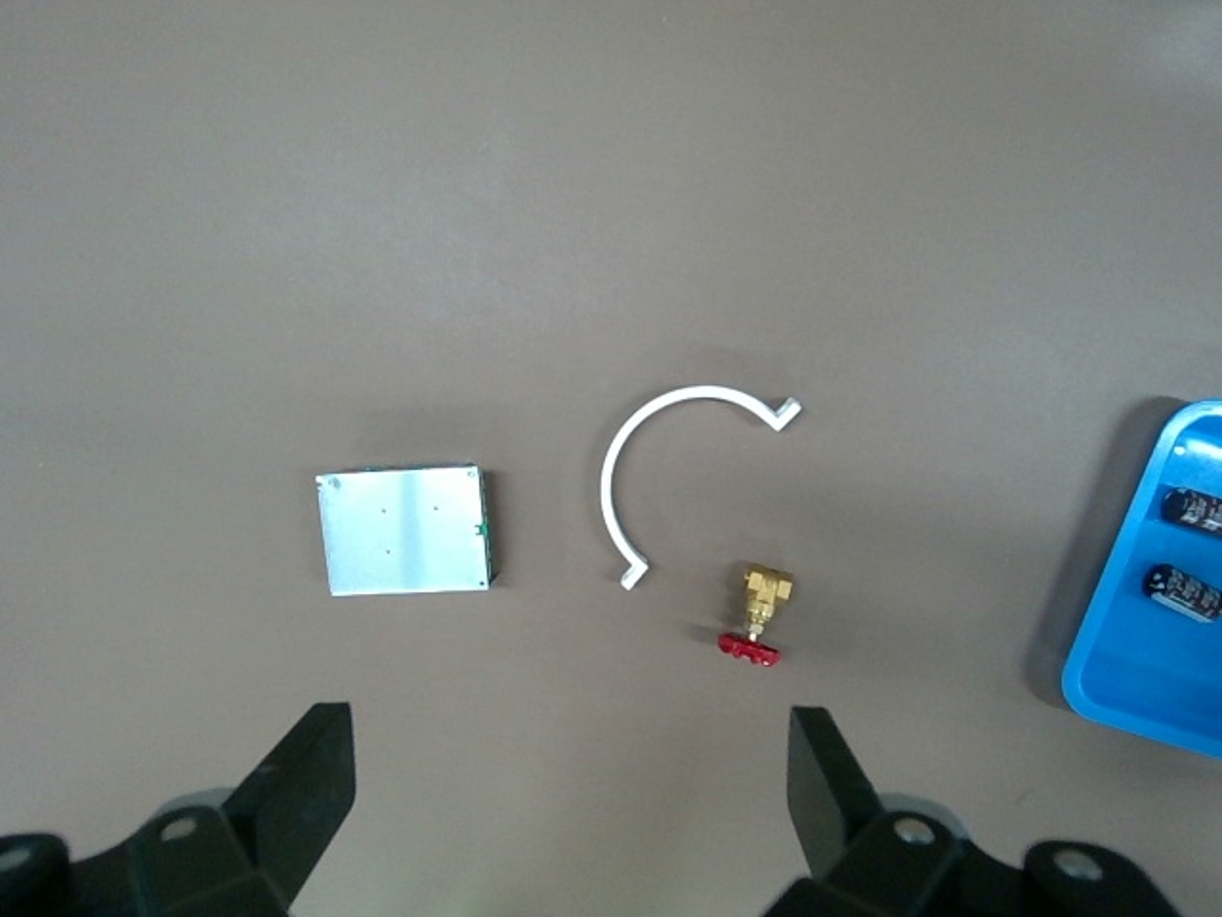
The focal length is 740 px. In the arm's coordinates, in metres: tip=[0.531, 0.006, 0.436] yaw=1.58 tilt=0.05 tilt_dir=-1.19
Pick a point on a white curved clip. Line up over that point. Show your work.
White curved clip: pixel (778, 419)
Where the gripper would land: (629, 485)
Error right in the image ≈ 0.115 m
Error up in the image ≈ 0.052 m
Image right, in the arm's axes = (cos(yaw), sin(yaw)) = (cos(1.58), sin(1.58)) = (-0.009, 1.000)
Image up, in the arm's axes = (-sin(yaw), cos(yaw)) = (-1.000, -0.009)
Move = error right × image right + error up × image up = 0.115 × (-0.009, 1.000) + 0.052 × (-1.000, -0.009) = (-0.053, 0.115) m
New position = tip + move = (0.531, 0.006) + (-0.053, 0.115) = (0.478, 0.121) m
Length of the move = √((-0.053)² + 0.115²) = 0.127 m
Lined up before moving (within 0.02 m)? 0.127 ≥ 0.02, so no
